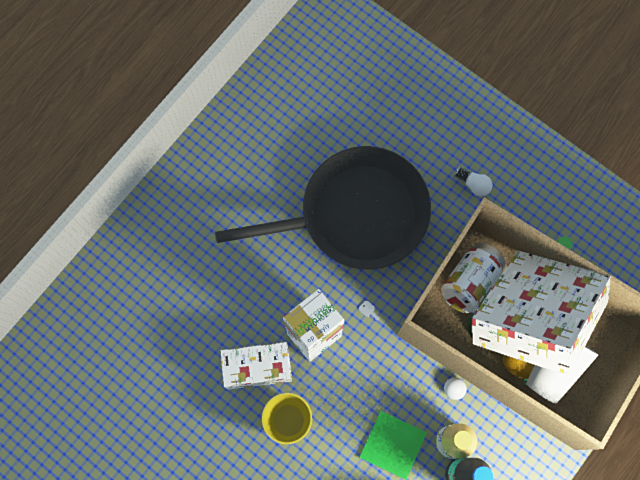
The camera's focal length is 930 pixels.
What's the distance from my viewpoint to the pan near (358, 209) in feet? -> 5.9 feet
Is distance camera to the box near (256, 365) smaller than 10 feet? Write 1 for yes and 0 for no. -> 1
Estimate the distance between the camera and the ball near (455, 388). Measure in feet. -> 5.5 feet
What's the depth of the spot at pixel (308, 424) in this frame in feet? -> 5.3 feet
